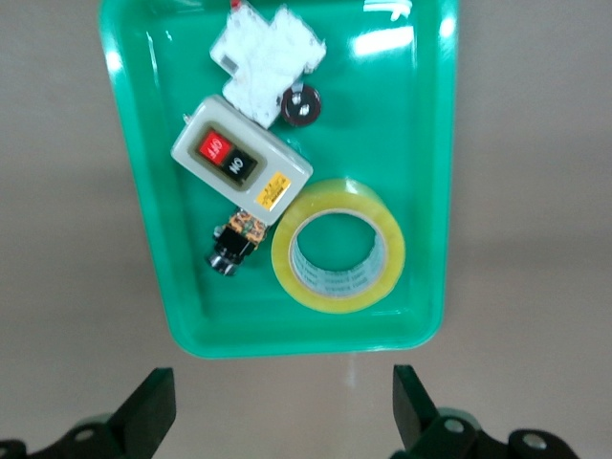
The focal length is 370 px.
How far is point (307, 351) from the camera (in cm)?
37.1
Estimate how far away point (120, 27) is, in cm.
27.1
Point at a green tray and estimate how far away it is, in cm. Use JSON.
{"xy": [381, 134], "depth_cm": 32.1}
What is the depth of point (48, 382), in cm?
42.2
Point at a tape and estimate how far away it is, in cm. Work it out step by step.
Pixel: (349, 291)
Edge pixels: (292, 203), (384, 296)
Span in pixels = √((384 - 292)² + (296 - 203)²) = 131 px
Physical span ≈ 11.6 cm
Depth = focal length × physical span / span in pixels = 370 × 11.6 / 131 = 32.8 cm
